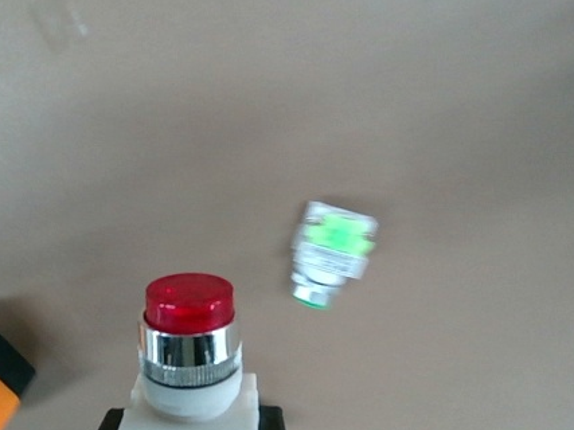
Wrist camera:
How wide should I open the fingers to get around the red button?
0.022 m

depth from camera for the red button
0.130 m

